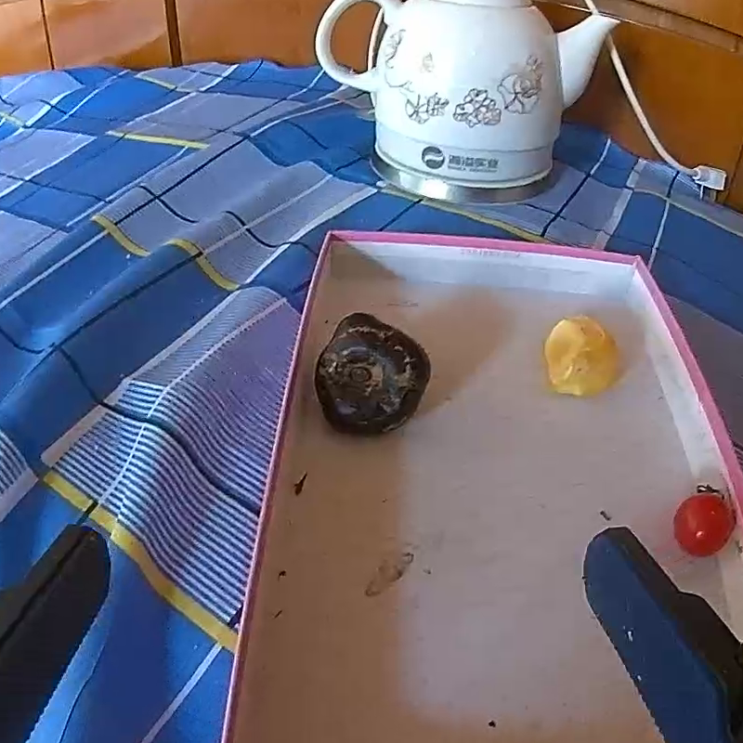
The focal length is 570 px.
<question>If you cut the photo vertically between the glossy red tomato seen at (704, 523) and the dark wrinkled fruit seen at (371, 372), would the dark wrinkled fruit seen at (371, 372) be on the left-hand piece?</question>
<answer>yes</answer>
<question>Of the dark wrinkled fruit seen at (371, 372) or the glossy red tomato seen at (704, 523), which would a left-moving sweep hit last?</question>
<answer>the dark wrinkled fruit</answer>
